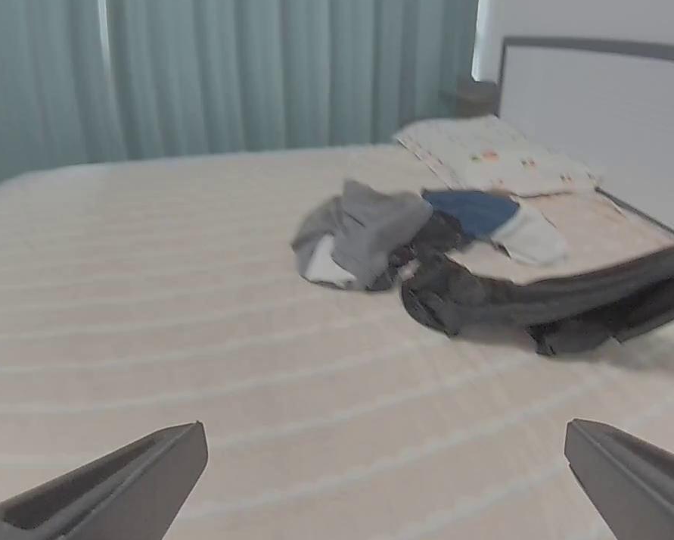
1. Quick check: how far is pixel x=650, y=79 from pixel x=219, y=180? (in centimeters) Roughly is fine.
121 centimeters
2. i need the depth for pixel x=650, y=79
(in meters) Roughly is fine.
0.70 meters
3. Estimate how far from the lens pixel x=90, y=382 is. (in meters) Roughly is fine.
0.47 meters
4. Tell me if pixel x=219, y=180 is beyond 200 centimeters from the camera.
nope
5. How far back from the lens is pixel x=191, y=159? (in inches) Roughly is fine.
55 inches
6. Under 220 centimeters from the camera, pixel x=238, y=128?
yep
